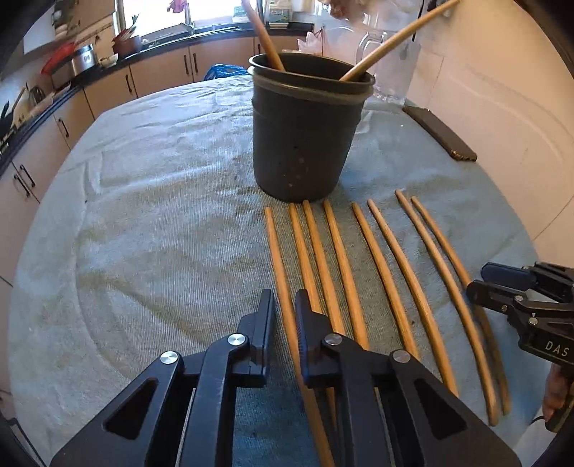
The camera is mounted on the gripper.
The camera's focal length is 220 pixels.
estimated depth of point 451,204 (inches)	7.5
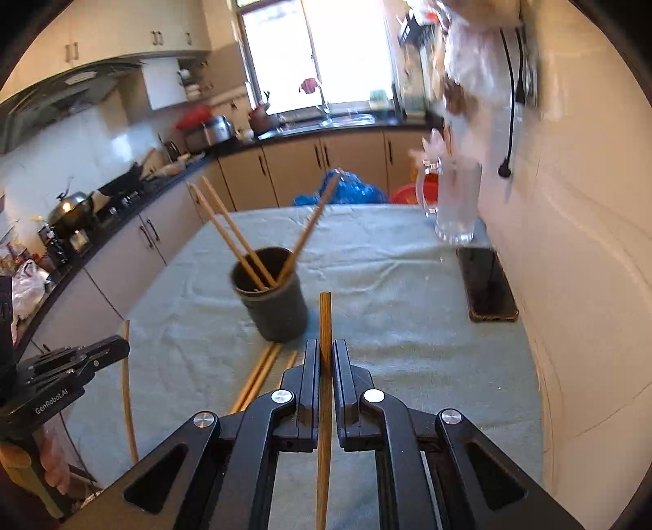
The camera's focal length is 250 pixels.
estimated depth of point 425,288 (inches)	14.0
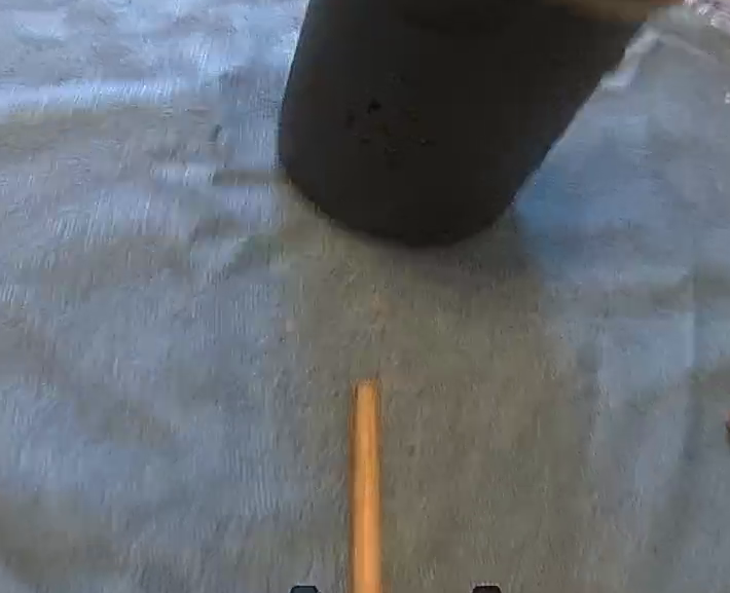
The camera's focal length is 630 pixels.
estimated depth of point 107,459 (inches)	4.9
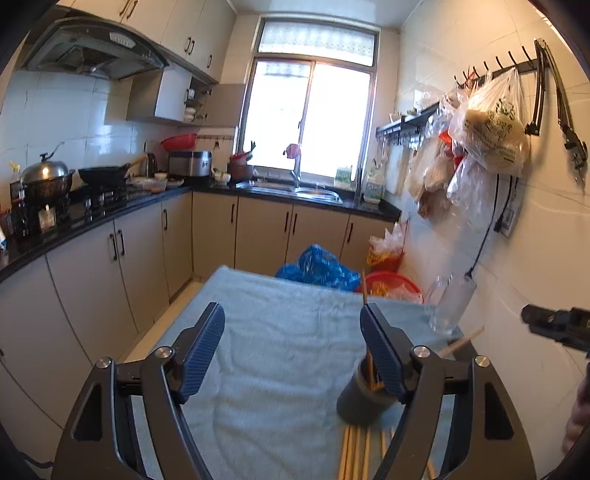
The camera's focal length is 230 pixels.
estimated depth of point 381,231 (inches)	56.7
